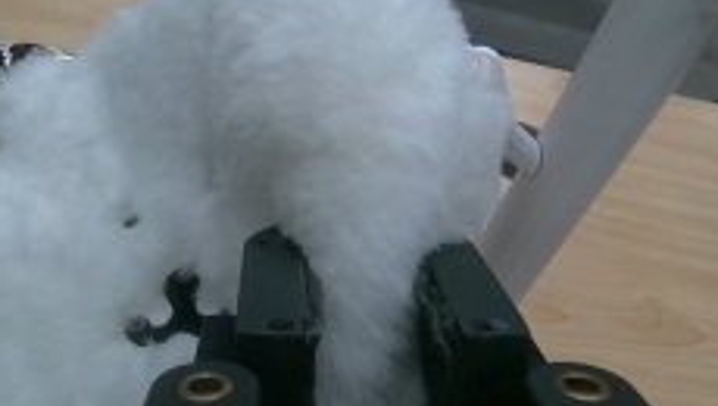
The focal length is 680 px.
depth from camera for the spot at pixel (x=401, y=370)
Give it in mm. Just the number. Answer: 89
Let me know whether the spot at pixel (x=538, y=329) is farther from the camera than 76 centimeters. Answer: nope
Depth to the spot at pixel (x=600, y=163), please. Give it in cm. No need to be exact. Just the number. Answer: 16
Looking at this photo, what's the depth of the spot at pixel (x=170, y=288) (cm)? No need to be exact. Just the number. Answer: 12
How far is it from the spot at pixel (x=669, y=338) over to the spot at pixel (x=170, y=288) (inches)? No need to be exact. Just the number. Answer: 11
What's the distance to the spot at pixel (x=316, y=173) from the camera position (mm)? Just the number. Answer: 94
